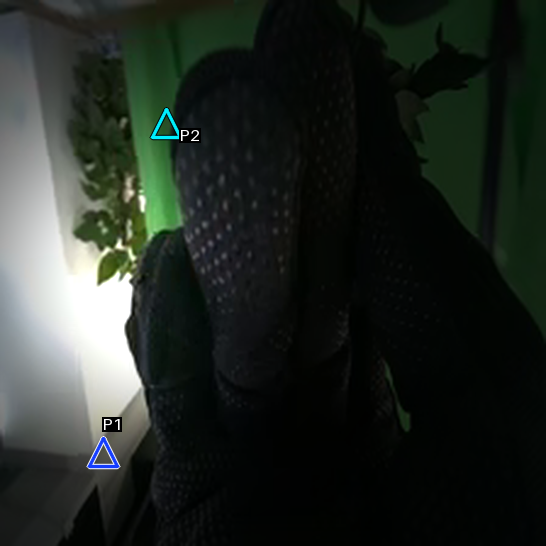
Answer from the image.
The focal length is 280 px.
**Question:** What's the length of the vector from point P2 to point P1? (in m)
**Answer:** 2.66 m

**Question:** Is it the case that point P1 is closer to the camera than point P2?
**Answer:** No

